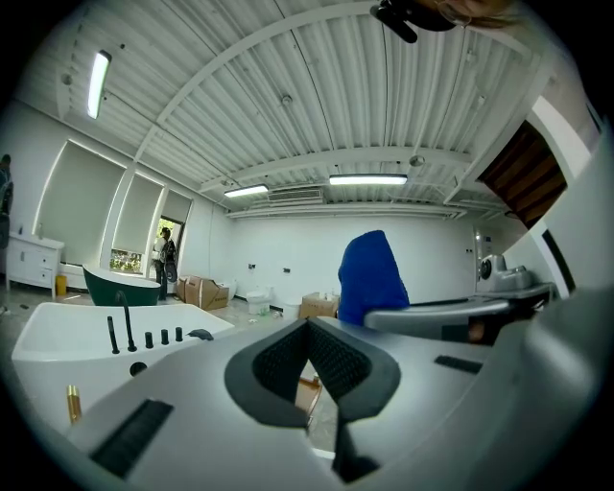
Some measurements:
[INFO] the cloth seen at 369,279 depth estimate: 10.7 cm
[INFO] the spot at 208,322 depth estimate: 98.7 cm
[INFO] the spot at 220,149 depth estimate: 188.9 cm
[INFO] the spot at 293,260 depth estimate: 346.0 cm
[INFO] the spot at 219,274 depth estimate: 374.7 cm
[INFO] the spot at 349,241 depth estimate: 312.9 cm
